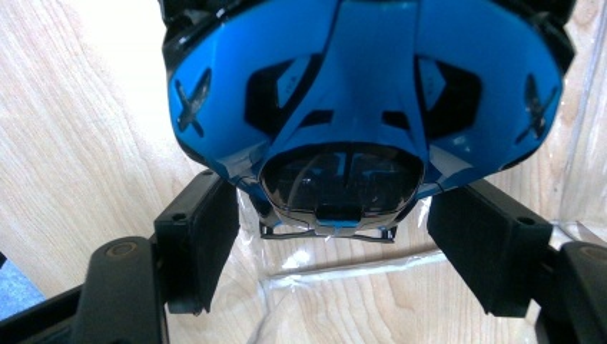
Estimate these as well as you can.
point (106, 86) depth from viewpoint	15.3 cm
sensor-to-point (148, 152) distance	17.1 cm
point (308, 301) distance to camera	23.3 cm
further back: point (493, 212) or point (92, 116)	point (92, 116)
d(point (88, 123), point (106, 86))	2.4 cm
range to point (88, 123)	16.1 cm
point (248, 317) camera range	23.9 cm
